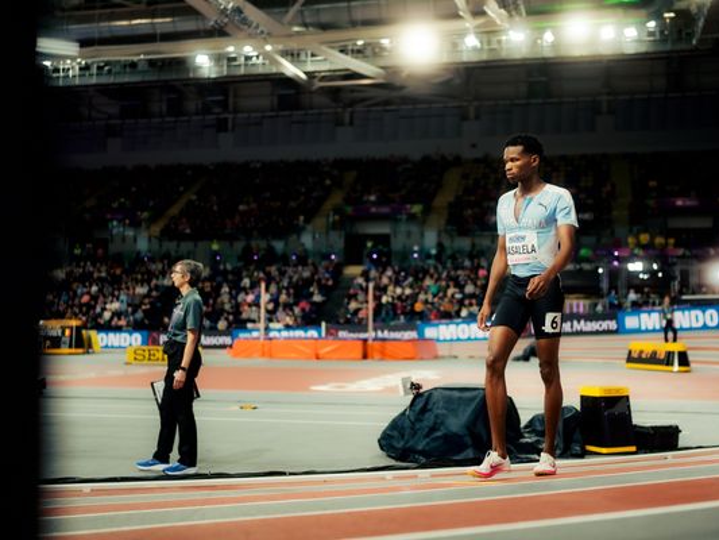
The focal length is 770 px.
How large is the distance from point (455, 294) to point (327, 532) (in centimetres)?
2436

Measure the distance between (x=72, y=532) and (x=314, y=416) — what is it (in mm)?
5694

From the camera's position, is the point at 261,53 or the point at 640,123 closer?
the point at 261,53

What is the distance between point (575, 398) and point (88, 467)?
7054 millimetres

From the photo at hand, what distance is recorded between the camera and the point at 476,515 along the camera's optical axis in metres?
3.95

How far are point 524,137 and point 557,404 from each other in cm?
186

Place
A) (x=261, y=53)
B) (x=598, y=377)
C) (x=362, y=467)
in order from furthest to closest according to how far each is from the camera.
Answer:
(x=261, y=53)
(x=598, y=377)
(x=362, y=467)

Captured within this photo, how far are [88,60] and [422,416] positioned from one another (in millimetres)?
26050

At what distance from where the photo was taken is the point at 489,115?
39108 mm

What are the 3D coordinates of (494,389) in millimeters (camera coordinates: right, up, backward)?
(909, -805, -5177)

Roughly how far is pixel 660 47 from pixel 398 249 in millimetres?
12962

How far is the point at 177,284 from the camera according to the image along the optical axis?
620 centimetres

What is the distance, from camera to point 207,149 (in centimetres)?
4277

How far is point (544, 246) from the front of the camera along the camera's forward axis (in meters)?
5.20

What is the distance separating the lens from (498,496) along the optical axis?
4.48 metres

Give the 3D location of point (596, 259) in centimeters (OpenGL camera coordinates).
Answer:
(863, 37, -2790)

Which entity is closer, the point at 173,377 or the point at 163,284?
the point at 173,377

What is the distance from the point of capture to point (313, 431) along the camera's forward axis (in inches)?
312

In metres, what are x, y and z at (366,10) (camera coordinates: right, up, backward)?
(0.25, 9.68, -28.66)

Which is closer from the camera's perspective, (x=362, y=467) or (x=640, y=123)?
(x=362, y=467)

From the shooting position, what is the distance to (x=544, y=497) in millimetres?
4396

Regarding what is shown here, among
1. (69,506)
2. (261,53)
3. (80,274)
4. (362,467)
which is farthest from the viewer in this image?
(80,274)

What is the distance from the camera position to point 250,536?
359 cm
